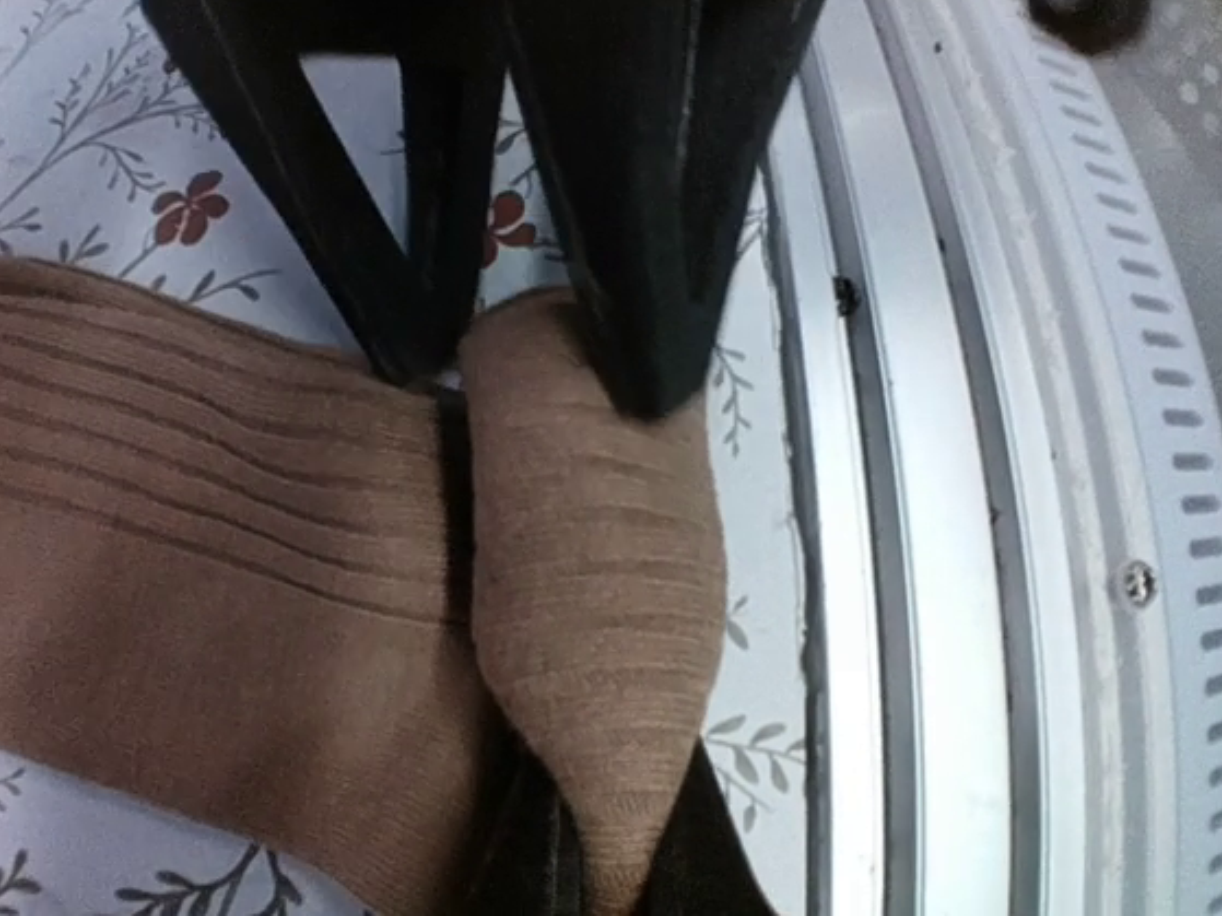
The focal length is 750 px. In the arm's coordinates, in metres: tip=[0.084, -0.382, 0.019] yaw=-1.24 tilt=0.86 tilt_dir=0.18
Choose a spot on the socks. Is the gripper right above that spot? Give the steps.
Socks: pixel (252, 565)
Going straight down, the gripper lands at: (617, 758)
Gap right in the image: about -0.057 m
Gap up in the image: about 0.026 m
Image right, in the arm's axes = (cos(yaw), sin(yaw)) = (cos(-1.24), sin(-1.24)) = (0.325, -0.946)
Image up, in the arm's axes = (-sin(yaw), cos(yaw)) = (0.946, 0.325)
Move = gap right * image right + gap up * image up = -0.057 * (0.325, -0.946) + 0.026 * (0.946, 0.325) = (0.006, 0.062) m
Goal = tip + move = (0.084, -0.382) + (0.006, 0.062) = (0.090, -0.320) m
Length of the move = sqrt(0.006^2 + 0.062^2) = 0.062 m
Lined up (within 0.02 m)? 0.062 >= 0.02, so no
